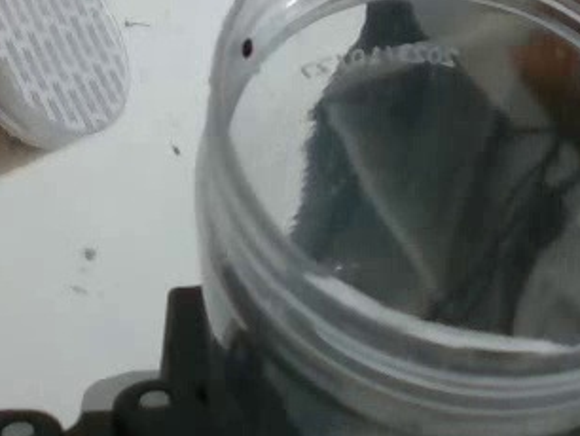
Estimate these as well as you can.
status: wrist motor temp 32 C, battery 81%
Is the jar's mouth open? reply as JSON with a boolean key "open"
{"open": true}
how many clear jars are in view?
There is one clear jar.
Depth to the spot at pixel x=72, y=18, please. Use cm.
37.2 centimeters
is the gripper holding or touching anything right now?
I can't tell for sure; the black part at the bottom left is right up against the clear jar, but a grip isn't plain to see.
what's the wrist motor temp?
32 C
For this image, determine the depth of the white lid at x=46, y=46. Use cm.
35.7 centimeters
